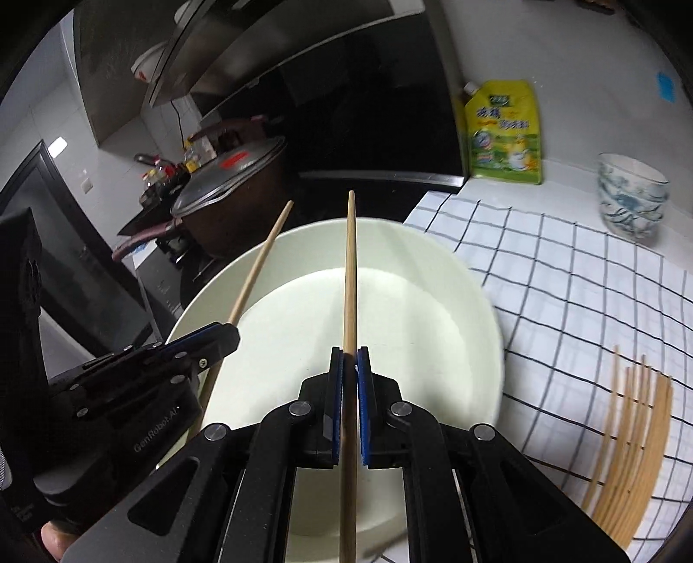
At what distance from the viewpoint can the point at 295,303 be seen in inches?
11.14

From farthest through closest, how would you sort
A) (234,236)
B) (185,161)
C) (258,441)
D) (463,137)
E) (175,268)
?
(185,161) > (175,268) > (463,137) > (234,236) > (258,441)

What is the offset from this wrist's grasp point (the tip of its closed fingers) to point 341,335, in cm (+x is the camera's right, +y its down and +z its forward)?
(-0.7, 0.0, 10.9)

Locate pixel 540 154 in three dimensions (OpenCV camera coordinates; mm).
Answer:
(306, -224, 297)

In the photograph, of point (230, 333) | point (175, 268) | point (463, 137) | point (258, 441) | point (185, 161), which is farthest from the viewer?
point (185, 161)

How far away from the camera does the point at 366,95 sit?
0.362 metres

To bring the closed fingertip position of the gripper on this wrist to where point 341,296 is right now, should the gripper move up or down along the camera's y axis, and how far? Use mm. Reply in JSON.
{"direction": "up", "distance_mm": 35}

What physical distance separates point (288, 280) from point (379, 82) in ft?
1.146

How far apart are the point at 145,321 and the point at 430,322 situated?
2.477 m

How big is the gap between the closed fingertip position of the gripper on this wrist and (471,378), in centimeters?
10.1

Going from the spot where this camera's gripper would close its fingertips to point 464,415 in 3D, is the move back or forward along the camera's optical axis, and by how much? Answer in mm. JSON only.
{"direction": "forward", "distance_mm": 28}

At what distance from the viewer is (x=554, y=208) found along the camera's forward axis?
288 millimetres

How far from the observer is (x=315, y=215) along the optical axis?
0.365 meters

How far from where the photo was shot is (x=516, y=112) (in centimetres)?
27.9

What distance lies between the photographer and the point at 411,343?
210 mm

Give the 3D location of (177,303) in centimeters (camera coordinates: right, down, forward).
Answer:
(-33.1, 1.6, 44.1)

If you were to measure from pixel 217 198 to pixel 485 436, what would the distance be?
12.32 inches

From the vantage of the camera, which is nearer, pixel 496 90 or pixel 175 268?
pixel 496 90

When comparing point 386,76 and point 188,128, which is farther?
point 188,128

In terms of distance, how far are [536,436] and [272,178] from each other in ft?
1.227

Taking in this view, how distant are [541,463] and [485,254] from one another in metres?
0.222

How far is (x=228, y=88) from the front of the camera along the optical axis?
0.515 metres

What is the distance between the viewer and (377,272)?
272mm

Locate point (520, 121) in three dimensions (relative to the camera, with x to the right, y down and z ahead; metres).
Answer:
(0.269, -0.272, 0.283)

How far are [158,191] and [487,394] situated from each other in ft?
1.980

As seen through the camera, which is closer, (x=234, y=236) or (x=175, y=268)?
(x=234, y=236)

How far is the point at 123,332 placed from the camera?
1.678 m
